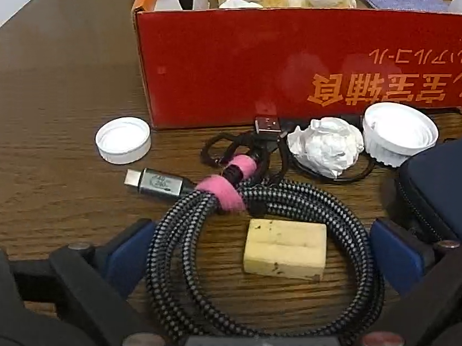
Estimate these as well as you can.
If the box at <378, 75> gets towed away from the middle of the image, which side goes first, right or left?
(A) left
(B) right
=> (B) right
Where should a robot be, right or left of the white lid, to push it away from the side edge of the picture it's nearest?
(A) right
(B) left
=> (A) right
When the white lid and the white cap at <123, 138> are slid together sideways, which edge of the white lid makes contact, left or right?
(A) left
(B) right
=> (A) left
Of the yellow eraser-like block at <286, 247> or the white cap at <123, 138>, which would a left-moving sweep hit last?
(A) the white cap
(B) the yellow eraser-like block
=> (A) the white cap
